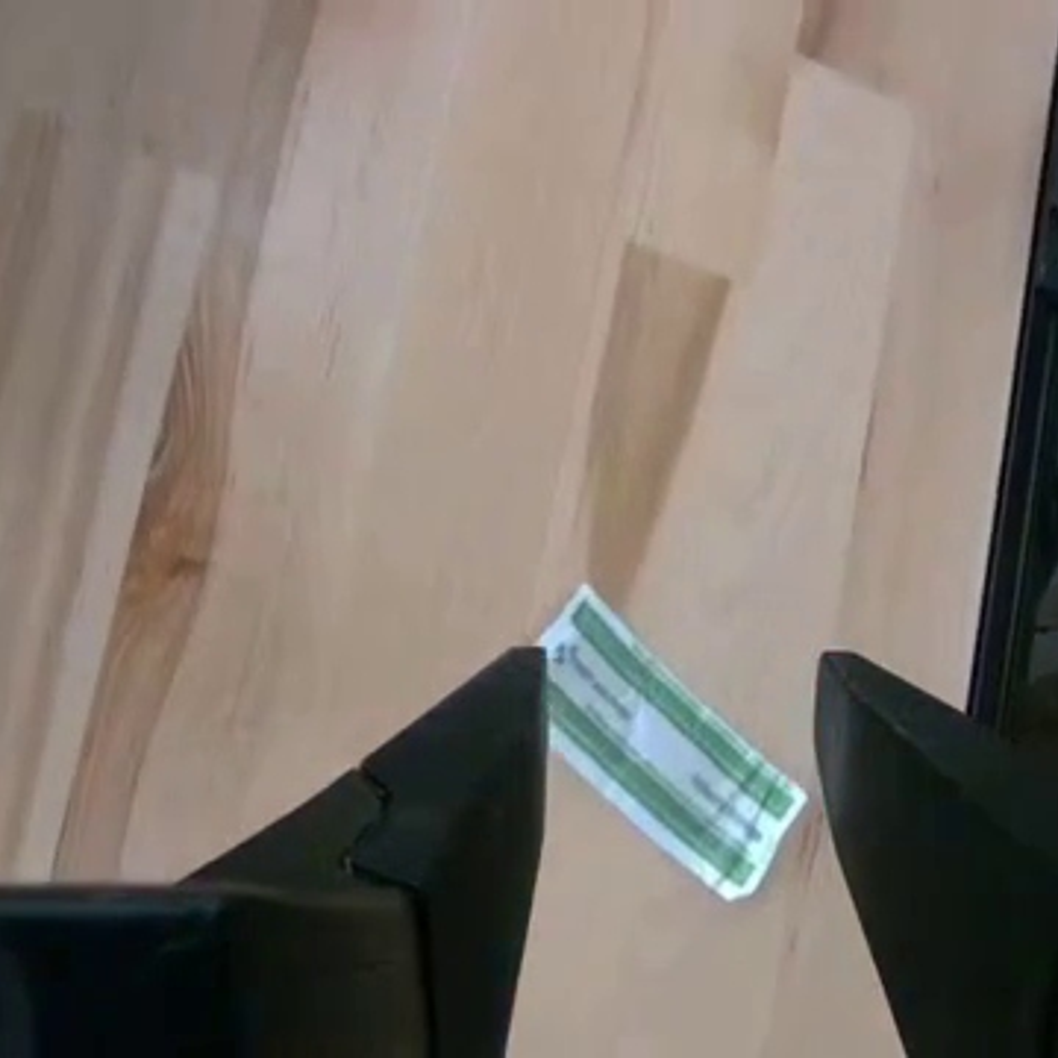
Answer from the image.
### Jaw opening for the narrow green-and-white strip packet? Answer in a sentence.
The real-world width of the narrow green-and-white strip packet is close to 34mm.

